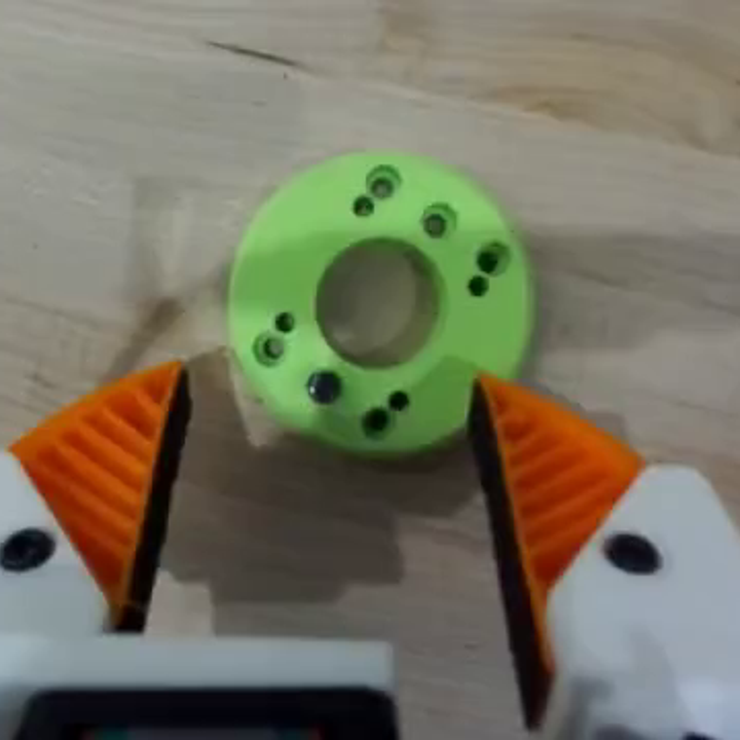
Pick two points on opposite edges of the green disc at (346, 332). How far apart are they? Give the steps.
Actual span ≈ 8.7 cm
Edge pixels: (268, 410), (485, 194)
Span in the image = √((485 - 268)² + (410 - 194)²) = 306 px
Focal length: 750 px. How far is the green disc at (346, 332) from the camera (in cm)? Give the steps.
Distance = focal length · actual span / span in the image = 750 · 8.7 / 306 = 21.3 cm
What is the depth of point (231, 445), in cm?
23.6
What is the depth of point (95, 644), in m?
0.117
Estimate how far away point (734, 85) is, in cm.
22.9
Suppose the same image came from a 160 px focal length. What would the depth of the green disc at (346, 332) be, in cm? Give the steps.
Distance = focal length · actual span / span in the image = 160 · 8.7 / 306 = 4.5 cm
